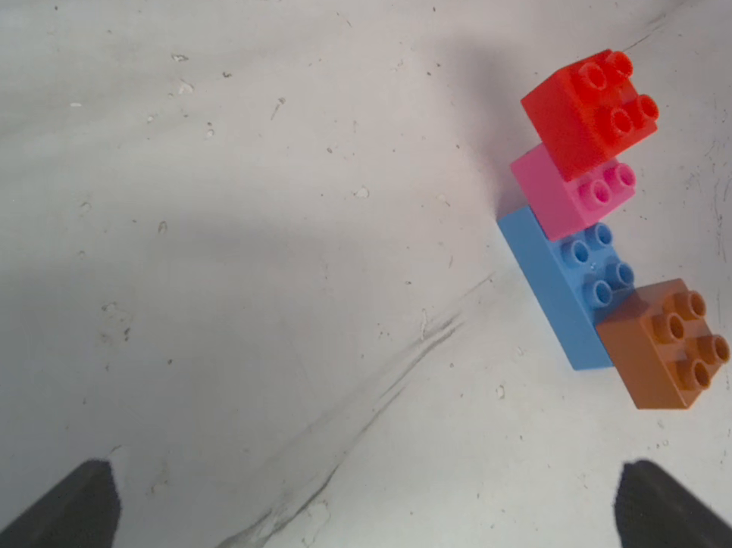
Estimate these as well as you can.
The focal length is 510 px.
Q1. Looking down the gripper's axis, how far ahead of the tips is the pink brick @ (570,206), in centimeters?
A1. 9.5 centimeters

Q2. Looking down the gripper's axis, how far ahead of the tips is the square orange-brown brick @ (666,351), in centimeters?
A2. 7.0 centimeters

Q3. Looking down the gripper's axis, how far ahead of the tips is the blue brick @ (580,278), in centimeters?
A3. 9.7 centimeters

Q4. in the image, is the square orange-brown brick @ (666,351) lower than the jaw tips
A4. No

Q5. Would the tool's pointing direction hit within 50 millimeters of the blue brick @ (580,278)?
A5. No

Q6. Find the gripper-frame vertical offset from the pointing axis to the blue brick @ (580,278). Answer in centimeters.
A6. 2.3 centimeters down

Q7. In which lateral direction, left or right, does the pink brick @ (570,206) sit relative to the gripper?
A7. Right

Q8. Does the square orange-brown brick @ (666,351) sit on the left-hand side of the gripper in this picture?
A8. No

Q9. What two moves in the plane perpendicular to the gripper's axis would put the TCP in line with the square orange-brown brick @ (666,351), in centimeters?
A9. 9.9 centimeters to the right, 3.2 centimeters down

